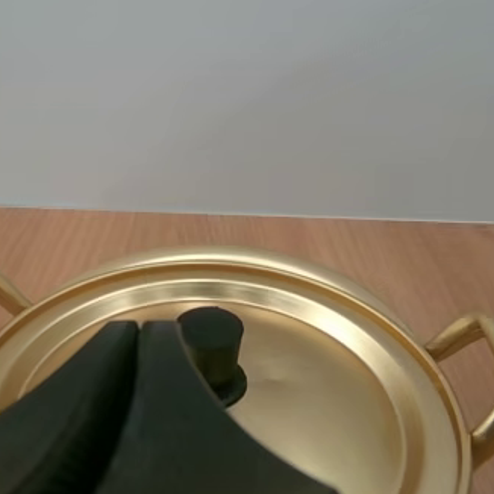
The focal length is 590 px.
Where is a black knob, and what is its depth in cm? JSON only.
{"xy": [217, 346], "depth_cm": 19.6}
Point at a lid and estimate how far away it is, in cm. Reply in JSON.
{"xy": [317, 385], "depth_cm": 21.7}
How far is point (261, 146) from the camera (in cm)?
41.6
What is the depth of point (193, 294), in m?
0.27
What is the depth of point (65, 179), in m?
0.43
